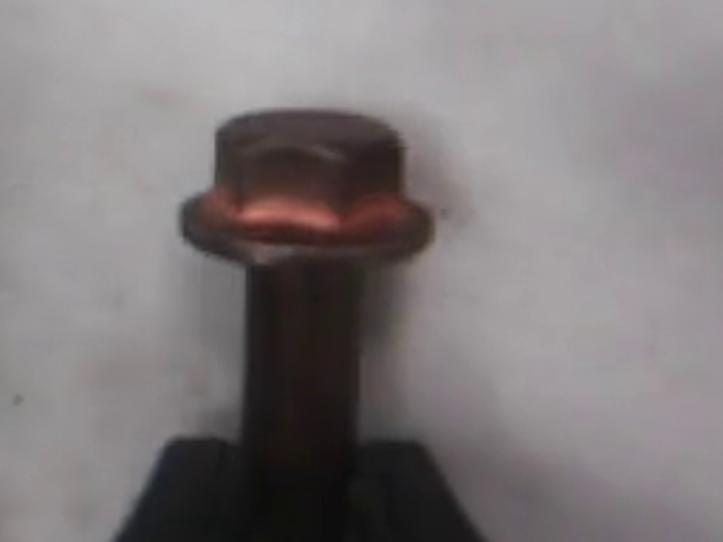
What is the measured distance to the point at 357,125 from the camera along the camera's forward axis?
0.374ft

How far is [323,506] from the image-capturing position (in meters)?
0.116

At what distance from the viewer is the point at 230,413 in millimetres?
129

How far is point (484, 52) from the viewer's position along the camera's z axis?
120 millimetres

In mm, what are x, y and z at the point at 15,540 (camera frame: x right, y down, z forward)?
(-33, 26, 134)

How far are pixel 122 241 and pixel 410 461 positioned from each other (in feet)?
0.115

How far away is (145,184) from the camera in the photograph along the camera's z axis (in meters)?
0.126

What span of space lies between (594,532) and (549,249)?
0.026 meters

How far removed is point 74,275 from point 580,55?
1.98 inches

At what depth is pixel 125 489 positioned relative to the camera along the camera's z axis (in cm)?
13.2

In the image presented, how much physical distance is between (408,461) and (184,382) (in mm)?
27

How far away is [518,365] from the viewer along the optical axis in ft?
0.408

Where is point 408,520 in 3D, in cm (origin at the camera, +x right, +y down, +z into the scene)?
(0.3, 1.8, 10.2)

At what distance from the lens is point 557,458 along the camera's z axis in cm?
12.6

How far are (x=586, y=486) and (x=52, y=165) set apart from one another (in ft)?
0.184

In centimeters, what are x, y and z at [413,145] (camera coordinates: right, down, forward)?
(0.5, -1.1, 12.2)

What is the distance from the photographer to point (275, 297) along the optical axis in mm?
115

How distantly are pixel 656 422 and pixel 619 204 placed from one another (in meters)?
0.019
